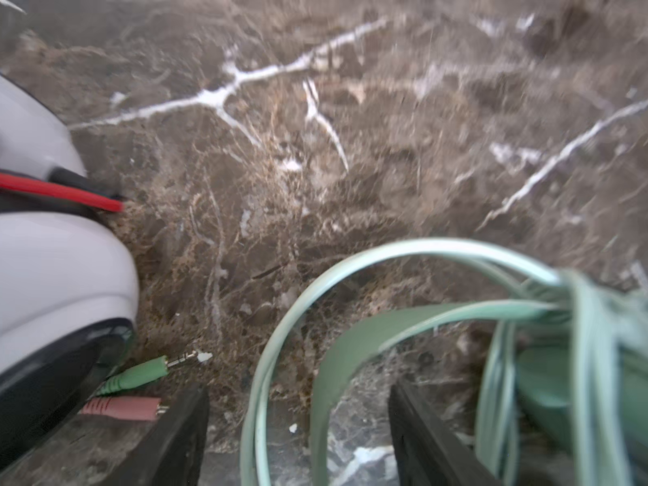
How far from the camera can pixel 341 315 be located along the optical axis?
0.159 meters

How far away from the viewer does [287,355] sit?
14.5 cm

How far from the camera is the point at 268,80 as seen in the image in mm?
188

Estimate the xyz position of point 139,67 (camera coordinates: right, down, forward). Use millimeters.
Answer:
(-121, -107, 166)

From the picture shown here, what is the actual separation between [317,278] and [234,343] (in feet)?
0.185

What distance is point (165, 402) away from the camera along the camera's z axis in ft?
0.408

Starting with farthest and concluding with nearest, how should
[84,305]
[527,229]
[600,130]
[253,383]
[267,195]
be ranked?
1. [600,130]
2. [527,229]
3. [267,195]
4. [253,383]
5. [84,305]

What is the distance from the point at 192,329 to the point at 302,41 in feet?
0.669

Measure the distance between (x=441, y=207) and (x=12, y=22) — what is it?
299mm

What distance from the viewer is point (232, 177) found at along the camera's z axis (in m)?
0.163

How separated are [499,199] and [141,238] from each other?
0.239 m

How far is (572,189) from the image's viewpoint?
0.762ft

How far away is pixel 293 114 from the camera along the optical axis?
0.186 meters

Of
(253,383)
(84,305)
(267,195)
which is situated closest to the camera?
(84,305)

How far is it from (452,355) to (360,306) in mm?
61

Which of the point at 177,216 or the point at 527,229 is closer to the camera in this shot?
the point at 177,216

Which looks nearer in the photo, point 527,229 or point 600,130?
point 527,229

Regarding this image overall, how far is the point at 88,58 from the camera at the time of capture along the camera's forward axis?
15.8cm

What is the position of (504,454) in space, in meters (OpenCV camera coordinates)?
(0.098, 0.109, 0.161)

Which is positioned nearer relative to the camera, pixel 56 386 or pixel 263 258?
pixel 56 386

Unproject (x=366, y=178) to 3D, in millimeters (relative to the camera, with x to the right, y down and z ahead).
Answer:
(27, -41, 187)

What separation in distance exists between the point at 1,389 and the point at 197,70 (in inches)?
7.30

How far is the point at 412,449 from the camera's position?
0.252ft
